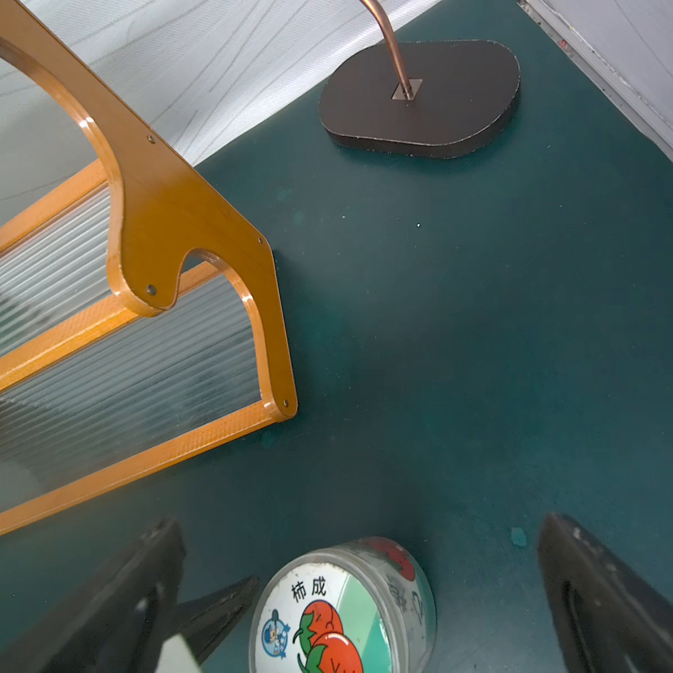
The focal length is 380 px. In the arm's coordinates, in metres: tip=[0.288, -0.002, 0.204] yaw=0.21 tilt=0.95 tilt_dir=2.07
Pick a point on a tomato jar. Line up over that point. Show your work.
Tomato jar: at (343, 613)
Going straight down, the gripper lands at: (462, 525)
Gap right in the image ≈ -0.052 m
Gap up in the image ≈ -0.037 m
Image right, in the arm's axes = (cos(yaw), sin(yaw)) = (cos(0.21), sin(0.21)) = (0.978, 0.208)
Image up, in the arm's axes = (-sin(yaw), cos(yaw)) = (-0.208, 0.978)
Move = gap right × image right + gap up × image up = -0.052 × (0.978, 0.208) + (-0.037) × (-0.208, 0.978) = (-0.043, -0.047) m
New position = tip + move = (0.288, -0.002) + (-0.043, -0.047) = (0.245, -0.049) m
Length of the move = √((-0.043)² + (-0.047)²) = 0.064 m
Lined up to begin with (within 0.02 m)? 0.064 ≥ 0.02, so no
